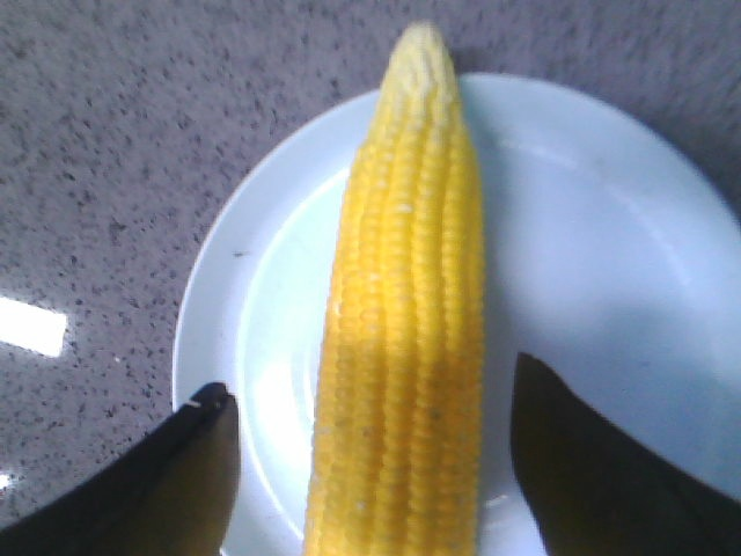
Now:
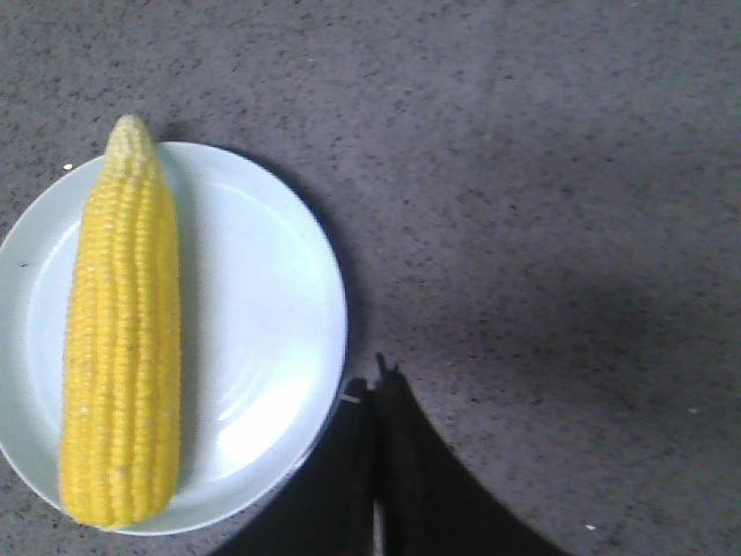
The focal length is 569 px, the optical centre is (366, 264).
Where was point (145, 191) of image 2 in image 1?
[453, 153]
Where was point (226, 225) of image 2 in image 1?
[540, 211]
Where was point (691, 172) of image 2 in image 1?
out of view
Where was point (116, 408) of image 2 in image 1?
[410, 512]
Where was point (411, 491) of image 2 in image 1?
on the gripper
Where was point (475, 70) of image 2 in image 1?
out of view
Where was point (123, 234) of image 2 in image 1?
[424, 223]
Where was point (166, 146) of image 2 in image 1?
[466, 82]
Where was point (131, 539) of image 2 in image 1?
out of view
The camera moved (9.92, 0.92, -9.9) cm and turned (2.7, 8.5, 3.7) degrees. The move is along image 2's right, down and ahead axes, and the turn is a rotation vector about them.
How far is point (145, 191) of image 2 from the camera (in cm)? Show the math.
Same point in image 1: (453, 153)
Lens distortion: small
Corrected for the turn = (453, 153) rotated by (-2.7, -8.5, -3.7) degrees = (361, 179)
Shift in x = 361 - 145 = 216 px
Pixels from centre = 361 - 366 = -5 px
Depth = (focal length × move right - pixels from centre × move ahead) / shift = (569 × 9.92 - (-5) × (-9.9)) / 216 = (5644.48 - 49.5) / 216 = 5594.98 / 216 = 25.9 cm
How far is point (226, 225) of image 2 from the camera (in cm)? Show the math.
Same point in image 1: (540, 211)
Lens distortion: small
Corrected for the turn = (540, 211) rotated by (-2.7, -8.5, -3.7) degrees = (448, 231)
Shift in x = 448 - 226 = 222 px
Pixels from centre = 448 - 366 = 82 px
Depth = (focal length × move right - pixels from centre × move ahead) / shift = (569 × 9.92 - 82 × (-9.9)) / 222 = (5644.48 - (-811.8)) / 222 = 6456.28 / 222 = 29.1 cm
